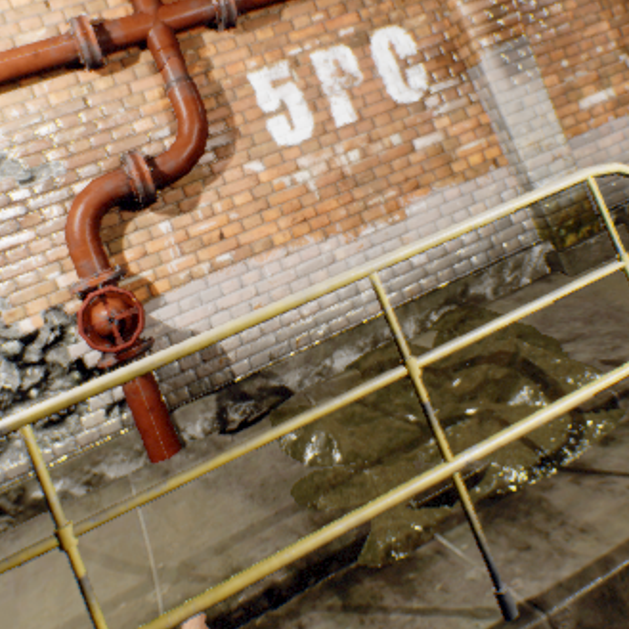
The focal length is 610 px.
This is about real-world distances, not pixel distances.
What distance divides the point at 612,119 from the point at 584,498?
3.67 metres

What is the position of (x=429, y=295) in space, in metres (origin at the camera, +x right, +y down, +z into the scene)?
(0.82, -0.18, 4.67)

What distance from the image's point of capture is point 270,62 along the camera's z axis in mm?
4329

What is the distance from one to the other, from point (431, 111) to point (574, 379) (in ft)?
7.54

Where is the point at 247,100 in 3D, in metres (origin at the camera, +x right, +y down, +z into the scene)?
(-0.50, -1.59, 4.28)

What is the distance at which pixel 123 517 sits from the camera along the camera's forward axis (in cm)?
371

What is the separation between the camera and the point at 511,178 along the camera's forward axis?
498cm

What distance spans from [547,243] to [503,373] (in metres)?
1.72

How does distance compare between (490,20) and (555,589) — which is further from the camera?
(490,20)

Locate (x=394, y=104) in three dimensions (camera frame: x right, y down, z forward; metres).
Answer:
(0.61, -1.66, 4.65)

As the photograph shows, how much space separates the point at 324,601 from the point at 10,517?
2.13 metres

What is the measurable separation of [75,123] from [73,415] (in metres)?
1.96

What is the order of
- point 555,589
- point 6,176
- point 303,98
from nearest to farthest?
point 555,589 < point 6,176 < point 303,98

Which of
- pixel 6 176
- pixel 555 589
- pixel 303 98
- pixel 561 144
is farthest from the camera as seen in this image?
pixel 561 144

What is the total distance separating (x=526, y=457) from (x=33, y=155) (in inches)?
135

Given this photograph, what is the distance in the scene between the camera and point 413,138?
4711 mm

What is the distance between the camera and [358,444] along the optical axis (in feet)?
12.0

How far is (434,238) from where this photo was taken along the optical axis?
2268 millimetres

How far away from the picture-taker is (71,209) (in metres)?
3.81

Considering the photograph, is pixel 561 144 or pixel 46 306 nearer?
pixel 46 306

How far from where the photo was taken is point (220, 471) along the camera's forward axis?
3.87m

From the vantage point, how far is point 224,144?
4.24 metres

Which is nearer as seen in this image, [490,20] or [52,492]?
[52,492]
